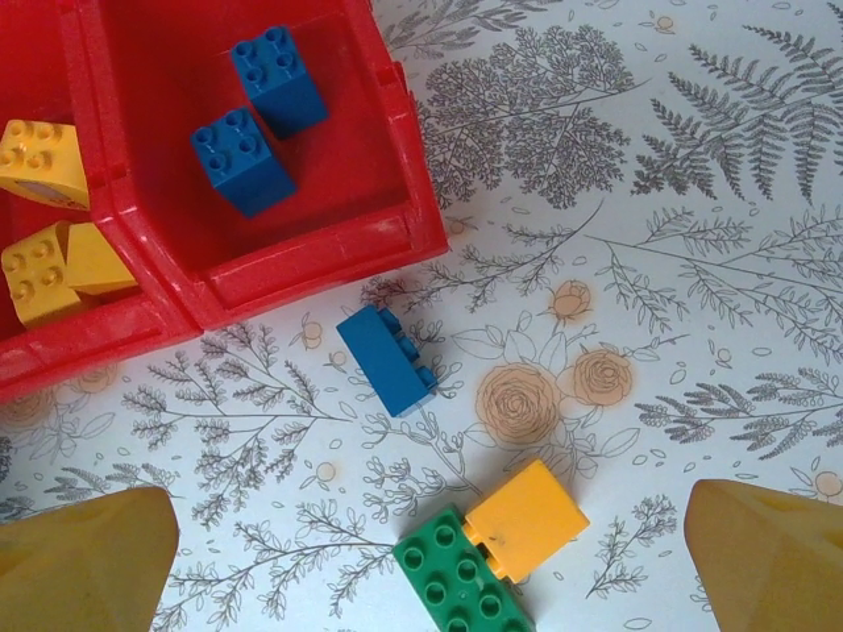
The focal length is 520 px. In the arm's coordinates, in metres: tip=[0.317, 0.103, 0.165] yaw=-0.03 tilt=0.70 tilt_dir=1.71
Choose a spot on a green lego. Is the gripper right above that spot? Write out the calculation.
Green lego: pixel (455, 585)
Spot straight below the gripper: (473, 470)
Offset right in the picture ≈ -0.009 m
Offset up in the picture ≈ -0.045 m
Picture right, in the arm's axes = (cos(yaw), sin(yaw)) = (cos(-0.03), sin(-0.03)) = (1.000, -0.030)
Picture up, in the arm's axes = (-sin(yaw), cos(yaw)) = (0.030, 1.000)
Move = offset right * picture right + offset up * picture up = -0.009 * (1.000, -0.030) + (-0.045) * (0.030, 1.000) = (-0.010, -0.045) m
Target = tip + move = (0.317, 0.103) + (-0.010, -0.045) = (0.307, 0.058) m
Length of the move = sqrt((-0.010)^2 + (-0.045)^2) = 0.046 m
Lined up (within 0.02 m)? 0.046 >= 0.02, so no
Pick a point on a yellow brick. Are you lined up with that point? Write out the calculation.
Yellow brick: pixel (531, 516)
Spot straight below the gripper: (473, 470)
Offset right in the picture ≈ 0.023 m
Offset up in the picture ≈ -0.016 m
Picture right, in the arm's axes = (cos(yaw), sin(yaw)) = (cos(-0.03), sin(-0.03)) = (1.000, -0.030)
Picture up, in the arm's axes = (-sin(yaw), cos(yaw)) = (0.030, 1.000)
Move = offset right * picture right + offset up * picture up = 0.023 * (1.000, -0.030) + (-0.016) * (0.030, 1.000) = (0.023, -0.017) m
Target = tip + move = (0.317, 0.103) + (0.023, -0.017) = (0.340, 0.086) m
Length of the move = sqrt(0.023^2 + (-0.017)^2) = 0.029 m
Lined up (within 0.02 m)? 0.029 >= 0.02, so no
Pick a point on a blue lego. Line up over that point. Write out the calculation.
Blue lego: pixel (385, 352)
Spot straight below the gripper: (473, 470)
Offset right in the picture ≈ -0.035 m
Offset up in the picture ≈ 0.052 m
Picture right, in the arm's axes = (cos(yaw), sin(yaw)) = (cos(-0.03), sin(-0.03)) = (1.000, -0.030)
Picture up, in the arm's axes = (-sin(yaw), cos(yaw)) = (0.030, 1.000)
Move = offset right * picture right + offset up * picture up = -0.035 * (1.000, -0.030) + 0.052 * (0.030, 1.000) = (-0.033, 0.053) m
Target = tip + move = (0.317, 0.103) + (-0.033, 0.053) = (0.284, 0.156) m
Length of the move = sqrt((-0.033)^2 + 0.053^2) = 0.062 m
Lined up already (within 0.02 m)? 0.062 >= 0.02, so no
